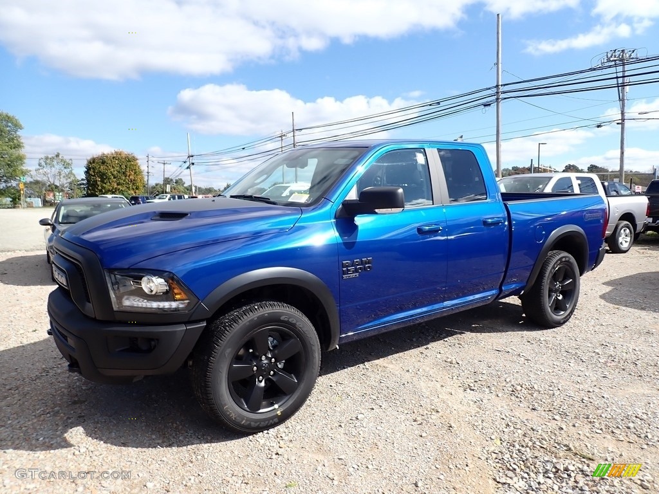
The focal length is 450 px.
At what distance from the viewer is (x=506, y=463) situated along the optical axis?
260 cm

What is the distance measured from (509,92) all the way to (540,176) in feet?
42.2

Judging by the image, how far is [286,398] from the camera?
9.80ft

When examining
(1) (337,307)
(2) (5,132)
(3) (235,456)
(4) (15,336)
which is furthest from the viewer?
(2) (5,132)

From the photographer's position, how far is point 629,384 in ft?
11.7

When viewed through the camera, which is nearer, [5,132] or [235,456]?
[235,456]

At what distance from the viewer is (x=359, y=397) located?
3393mm

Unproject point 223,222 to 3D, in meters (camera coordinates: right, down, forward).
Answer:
(-0.67, -0.15, 2.84)

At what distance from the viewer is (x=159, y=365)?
8.39 feet

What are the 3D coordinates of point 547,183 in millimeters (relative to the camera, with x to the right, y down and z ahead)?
(4794, -1391, 9867)

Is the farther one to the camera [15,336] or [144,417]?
[15,336]

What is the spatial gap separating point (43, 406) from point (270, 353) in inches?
68.6

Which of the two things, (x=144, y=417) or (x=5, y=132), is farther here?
(x=5, y=132)

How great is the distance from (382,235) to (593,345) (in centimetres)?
271

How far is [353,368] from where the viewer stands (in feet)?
12.8

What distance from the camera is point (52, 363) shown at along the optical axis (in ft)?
13.1

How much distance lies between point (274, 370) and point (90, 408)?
4.58ft

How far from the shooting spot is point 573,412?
3.14 meters

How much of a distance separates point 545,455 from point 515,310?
3.38 metres

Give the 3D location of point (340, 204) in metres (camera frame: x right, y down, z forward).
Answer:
(0.08, -0.30, 3.22)

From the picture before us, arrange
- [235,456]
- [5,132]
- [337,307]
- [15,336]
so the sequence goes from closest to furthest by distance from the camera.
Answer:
[235,456] < [337,307] < [15,336] < [5,132]

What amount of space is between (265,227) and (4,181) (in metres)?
68.6

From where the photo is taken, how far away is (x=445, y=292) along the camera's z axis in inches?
153
